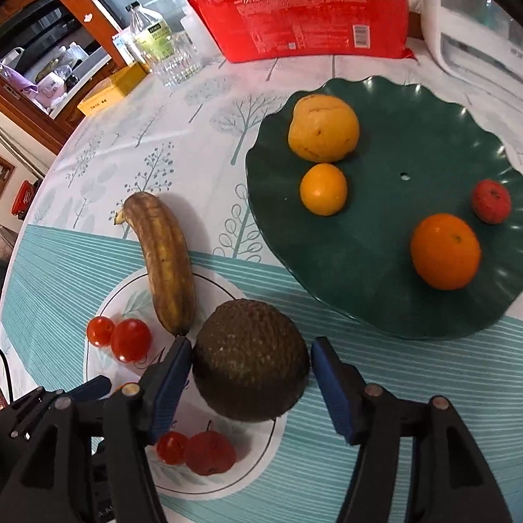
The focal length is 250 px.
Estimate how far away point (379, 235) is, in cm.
14.5
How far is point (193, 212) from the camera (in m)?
0.207
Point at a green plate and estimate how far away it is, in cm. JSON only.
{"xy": [371, 262], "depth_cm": 14.2}
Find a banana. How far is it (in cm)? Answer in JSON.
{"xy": [170, 262], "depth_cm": 16.1}
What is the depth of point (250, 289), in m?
0.171
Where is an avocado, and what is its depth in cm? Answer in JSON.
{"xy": [250, 360], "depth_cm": 9.9}
